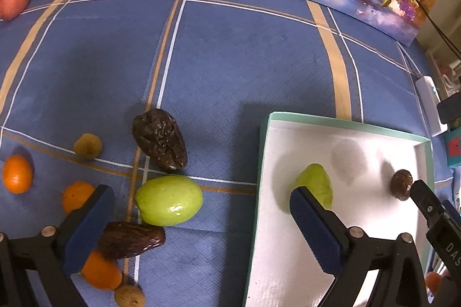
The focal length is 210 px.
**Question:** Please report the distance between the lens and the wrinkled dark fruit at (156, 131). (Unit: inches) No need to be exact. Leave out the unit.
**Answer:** 6

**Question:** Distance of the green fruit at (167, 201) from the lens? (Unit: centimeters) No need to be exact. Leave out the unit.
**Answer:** 14

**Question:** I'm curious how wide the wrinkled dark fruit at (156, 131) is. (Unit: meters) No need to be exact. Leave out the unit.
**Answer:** 0.04

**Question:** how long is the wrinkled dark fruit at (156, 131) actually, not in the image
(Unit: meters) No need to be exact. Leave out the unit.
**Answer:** 0.05

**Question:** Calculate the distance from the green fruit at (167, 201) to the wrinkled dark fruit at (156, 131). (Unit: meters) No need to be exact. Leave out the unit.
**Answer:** 0.05

